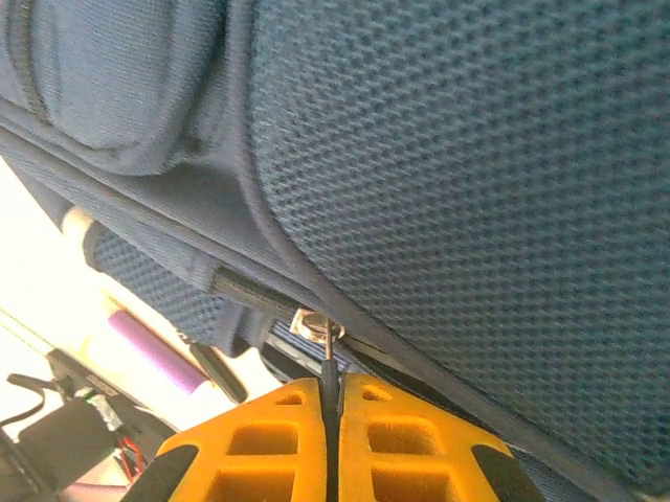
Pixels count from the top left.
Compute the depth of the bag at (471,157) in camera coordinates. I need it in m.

The bag at (471,157) sits about 0.07 meters away.

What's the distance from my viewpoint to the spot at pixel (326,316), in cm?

Estimated at 10 centimeters.

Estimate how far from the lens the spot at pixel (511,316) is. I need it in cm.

Roughly 8 centimeters.

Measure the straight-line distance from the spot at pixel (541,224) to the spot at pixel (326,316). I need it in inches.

It comes to 2 inches.

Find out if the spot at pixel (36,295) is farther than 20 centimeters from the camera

yes

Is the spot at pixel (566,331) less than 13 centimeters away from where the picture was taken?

yes

